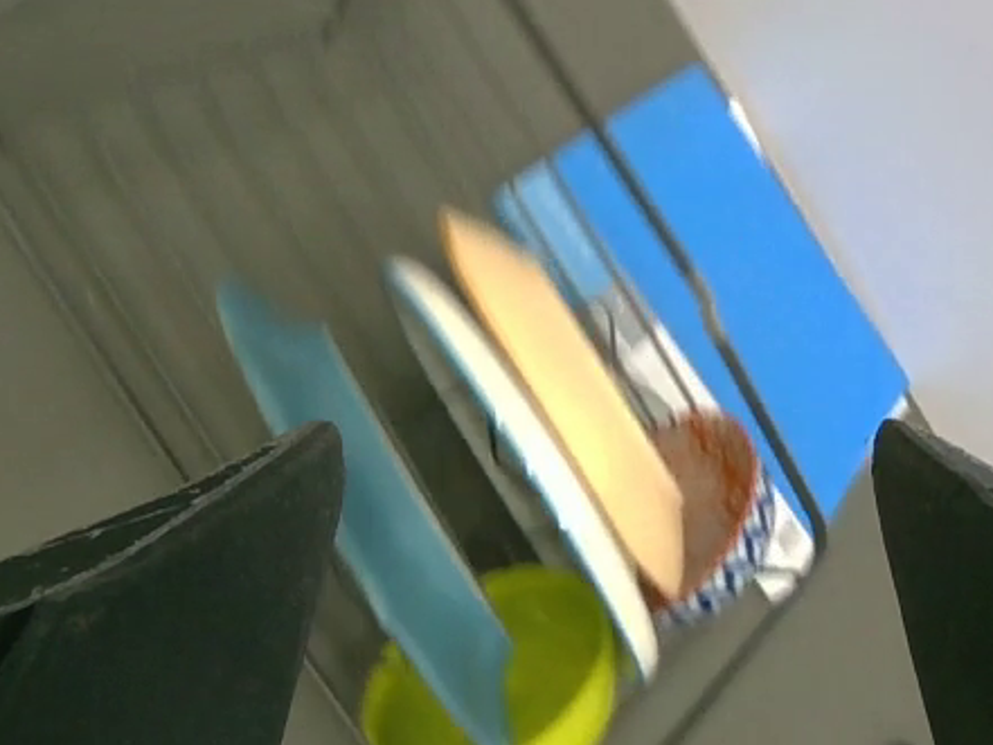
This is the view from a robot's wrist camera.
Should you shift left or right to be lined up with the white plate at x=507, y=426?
From what I can see, left.
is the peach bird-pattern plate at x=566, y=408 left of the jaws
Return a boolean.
True
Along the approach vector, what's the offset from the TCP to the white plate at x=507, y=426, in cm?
8cm forward.
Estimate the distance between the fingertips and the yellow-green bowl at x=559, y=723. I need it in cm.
roughly 24cm
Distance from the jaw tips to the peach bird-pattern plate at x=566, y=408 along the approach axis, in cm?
10cm ahead.
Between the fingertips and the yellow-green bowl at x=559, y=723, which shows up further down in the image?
In the image, the yellow-green bowl at x=559, y=723 appears further down.
